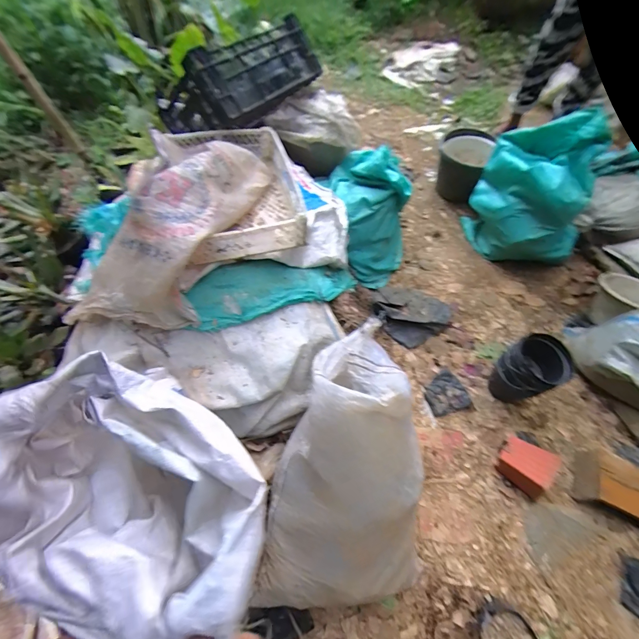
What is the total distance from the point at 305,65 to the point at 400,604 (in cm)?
192.7

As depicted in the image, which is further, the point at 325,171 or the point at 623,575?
the point at 325,171

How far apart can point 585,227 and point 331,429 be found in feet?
5.224

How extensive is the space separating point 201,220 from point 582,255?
5.599 feet

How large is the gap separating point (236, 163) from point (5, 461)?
955 millimetres

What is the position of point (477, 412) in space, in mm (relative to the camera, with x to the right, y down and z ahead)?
(569, 334, 1202)

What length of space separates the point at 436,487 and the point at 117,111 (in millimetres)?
2274

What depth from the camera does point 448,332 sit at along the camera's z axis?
53.48 inches

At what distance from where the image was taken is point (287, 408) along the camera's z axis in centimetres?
101.4

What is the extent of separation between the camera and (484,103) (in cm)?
231.1

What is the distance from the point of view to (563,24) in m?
1.453

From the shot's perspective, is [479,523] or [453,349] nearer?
[479,523]

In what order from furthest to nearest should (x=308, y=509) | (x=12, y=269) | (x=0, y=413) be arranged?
1. (x=12, y=269)
2. (x=308, y=509)
3. (x=0, y=413)

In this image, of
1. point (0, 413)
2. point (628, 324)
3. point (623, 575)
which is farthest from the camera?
point (628, 324)

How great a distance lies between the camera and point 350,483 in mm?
685

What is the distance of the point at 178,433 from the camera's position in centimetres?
46.8

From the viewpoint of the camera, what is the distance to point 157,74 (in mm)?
1633

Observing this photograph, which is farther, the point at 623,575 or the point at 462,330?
the point at 462,330

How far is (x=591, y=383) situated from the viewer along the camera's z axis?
1264mm

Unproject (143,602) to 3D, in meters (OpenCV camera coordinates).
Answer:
(-0.193, 0.310, 0.365)

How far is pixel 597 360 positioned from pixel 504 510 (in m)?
0.613

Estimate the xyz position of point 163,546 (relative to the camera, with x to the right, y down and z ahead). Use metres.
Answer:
(-0.222, 0.323, 0.473)

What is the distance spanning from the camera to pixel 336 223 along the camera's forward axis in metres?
1.262
